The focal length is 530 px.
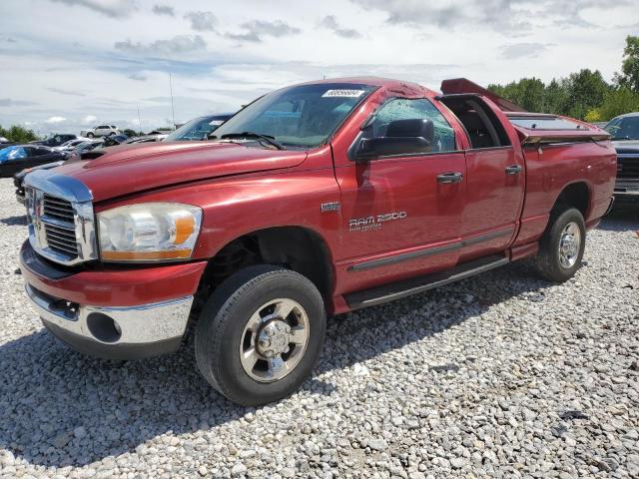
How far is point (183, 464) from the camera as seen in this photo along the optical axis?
8.25 feet

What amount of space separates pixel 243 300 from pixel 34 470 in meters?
1.24

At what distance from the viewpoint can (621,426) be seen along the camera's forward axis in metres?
2.77

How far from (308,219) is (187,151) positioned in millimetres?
842

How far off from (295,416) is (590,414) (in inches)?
63.5

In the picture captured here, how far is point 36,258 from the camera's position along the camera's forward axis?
9.91 ft

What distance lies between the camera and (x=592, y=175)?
17.0 ft

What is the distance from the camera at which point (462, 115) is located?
4746 mm

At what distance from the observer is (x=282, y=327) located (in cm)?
290

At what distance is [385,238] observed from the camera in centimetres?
336

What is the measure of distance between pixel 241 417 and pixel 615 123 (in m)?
10.1

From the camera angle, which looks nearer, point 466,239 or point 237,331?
point 237,331

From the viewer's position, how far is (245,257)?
3.18m

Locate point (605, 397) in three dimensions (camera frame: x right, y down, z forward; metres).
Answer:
(1.66, 0.92, 3.05)

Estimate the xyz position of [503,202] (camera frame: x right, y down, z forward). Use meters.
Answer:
(1.47, -0.30, 4.21)

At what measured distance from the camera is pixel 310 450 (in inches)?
102

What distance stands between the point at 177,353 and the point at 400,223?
69.4 inches

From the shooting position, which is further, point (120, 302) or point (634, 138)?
point (634, 138)

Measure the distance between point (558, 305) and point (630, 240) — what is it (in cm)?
343

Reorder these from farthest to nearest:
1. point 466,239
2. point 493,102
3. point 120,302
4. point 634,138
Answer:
point 634,138 > point 493,102 > point 466,239 > point 120,302

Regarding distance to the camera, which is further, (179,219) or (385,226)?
(385,226)

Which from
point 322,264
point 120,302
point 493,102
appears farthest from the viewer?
point 493,102

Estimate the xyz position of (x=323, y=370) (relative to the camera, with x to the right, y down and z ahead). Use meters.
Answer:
(0.03, 0.85, 3.42)
